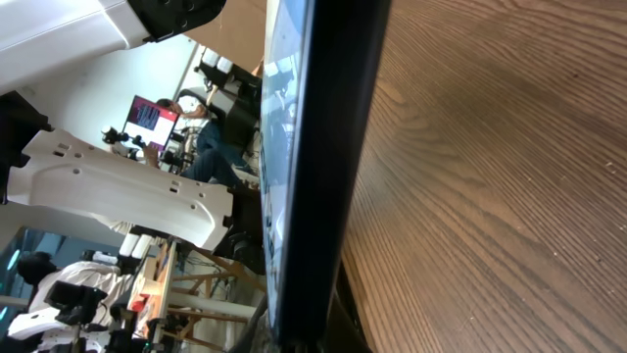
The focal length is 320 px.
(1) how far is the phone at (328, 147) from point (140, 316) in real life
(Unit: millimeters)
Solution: Close to 1851 millimeters.
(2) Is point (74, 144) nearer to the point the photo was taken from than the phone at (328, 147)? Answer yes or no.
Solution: no
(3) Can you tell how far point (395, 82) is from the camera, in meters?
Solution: It's 0.48 meters away.
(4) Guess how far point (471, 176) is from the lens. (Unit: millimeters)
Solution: The depth is 311 millimeters.
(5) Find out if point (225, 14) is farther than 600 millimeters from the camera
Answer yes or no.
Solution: yes
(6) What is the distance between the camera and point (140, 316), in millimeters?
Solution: Its depth is about 1545 millimeters.
